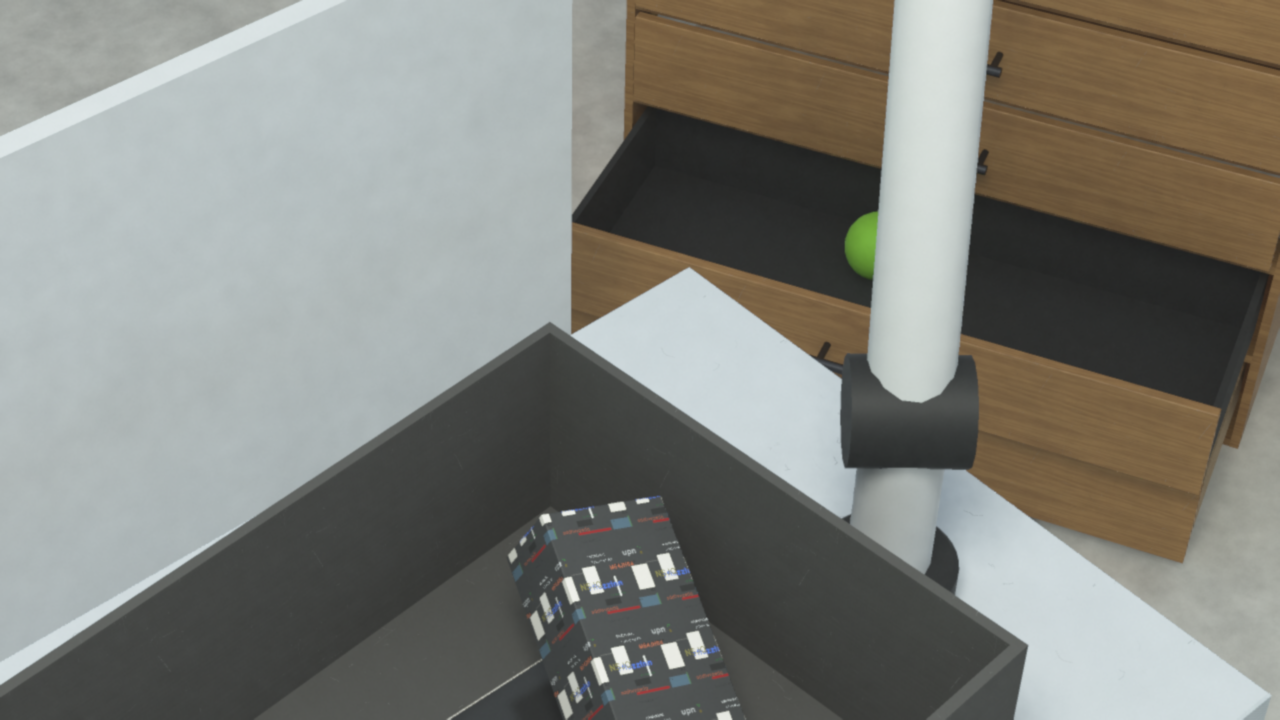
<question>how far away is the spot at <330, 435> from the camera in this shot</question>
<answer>2.00 m</answer>
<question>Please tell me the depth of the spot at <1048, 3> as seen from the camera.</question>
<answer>2.46 m</answer>
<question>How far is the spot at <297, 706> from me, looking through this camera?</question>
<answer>1.60 m</answer>
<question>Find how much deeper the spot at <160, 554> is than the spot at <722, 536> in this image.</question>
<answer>0.33 m</answer>
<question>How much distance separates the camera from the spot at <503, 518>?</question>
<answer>1.70 m</answer>
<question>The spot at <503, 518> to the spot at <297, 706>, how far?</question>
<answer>0.20 m</answer>
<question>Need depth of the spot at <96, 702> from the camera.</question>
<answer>1.46 m</answer>
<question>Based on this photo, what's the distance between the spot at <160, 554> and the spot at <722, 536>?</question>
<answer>0.55 m</answer>
